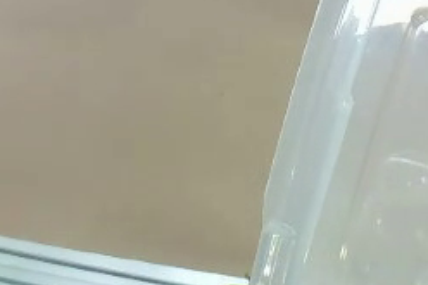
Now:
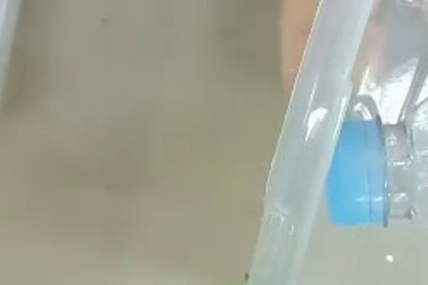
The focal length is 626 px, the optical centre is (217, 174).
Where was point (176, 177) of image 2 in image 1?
out of view
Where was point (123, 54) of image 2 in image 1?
out of view
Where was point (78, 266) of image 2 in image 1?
out of view
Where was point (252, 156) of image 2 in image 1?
out of view
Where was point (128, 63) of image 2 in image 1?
out of view
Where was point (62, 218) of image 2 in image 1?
out of view
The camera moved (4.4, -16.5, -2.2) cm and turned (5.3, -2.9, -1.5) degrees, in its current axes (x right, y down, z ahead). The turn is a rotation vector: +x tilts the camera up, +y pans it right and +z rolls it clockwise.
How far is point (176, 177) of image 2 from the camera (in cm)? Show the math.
In image 1: out of view, so can't triangulate
Estimated depth ≈ 32.8 cm
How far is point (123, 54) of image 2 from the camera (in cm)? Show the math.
In image 1: out of view, so can't triangulate
Estimated depth ≈ 31.1 cm
